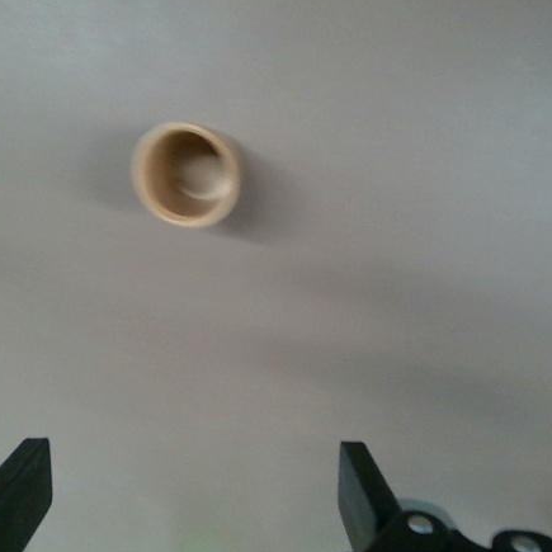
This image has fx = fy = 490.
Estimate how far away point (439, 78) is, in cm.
47.7
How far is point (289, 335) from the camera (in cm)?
56.4
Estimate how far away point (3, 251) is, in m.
0.56
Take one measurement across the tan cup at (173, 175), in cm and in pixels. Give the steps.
True span ≈ 8.6 cm
Opposite edges: (133, 175), (240, 175)
Span in pixels = 240 − 133 = 107 px
